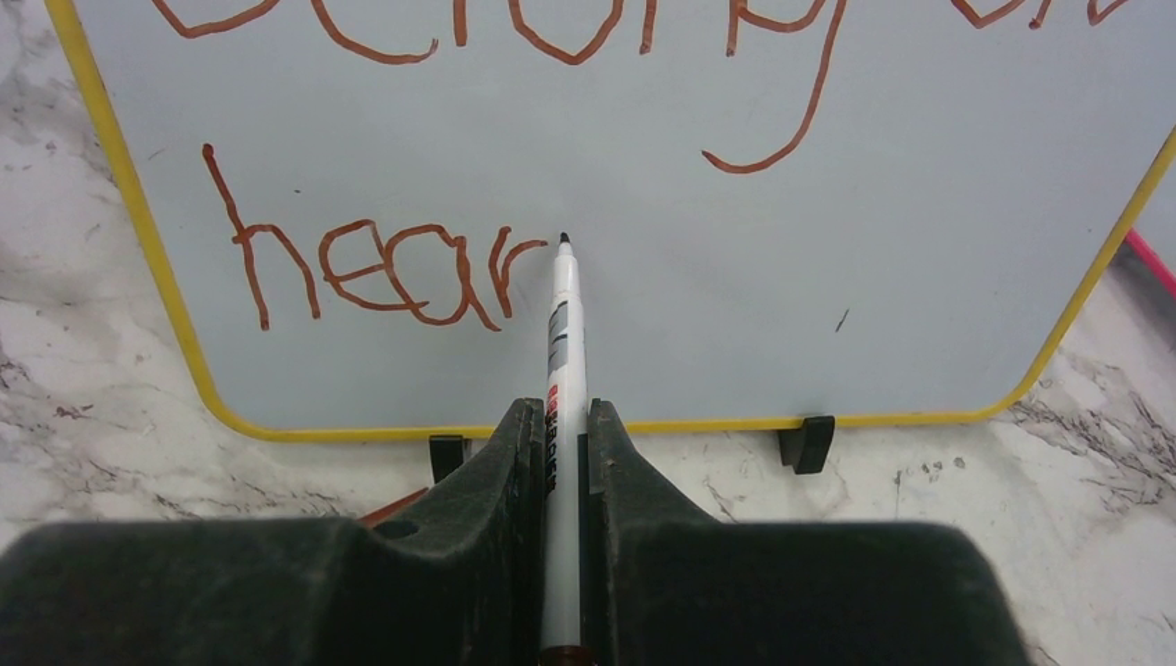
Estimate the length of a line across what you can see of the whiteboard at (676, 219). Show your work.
Actual size ≈ 34.7 cm
Opposite edges: (133, 219), (1126, 219)
Size in the image = 1126 - 133 = 993 px
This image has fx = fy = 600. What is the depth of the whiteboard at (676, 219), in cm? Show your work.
Distance from the camera = focal length · actual size / size in the image = 600 · 34.7 / 993 = 21.0 cm
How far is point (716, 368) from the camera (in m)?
0.245
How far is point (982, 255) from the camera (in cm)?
22.6
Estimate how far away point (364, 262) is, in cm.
20.5
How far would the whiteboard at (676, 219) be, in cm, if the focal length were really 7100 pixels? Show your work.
Distance from the camera = focal length · actual size / size in the image = 7100 · 34.7 / 993 = 248.1 cm
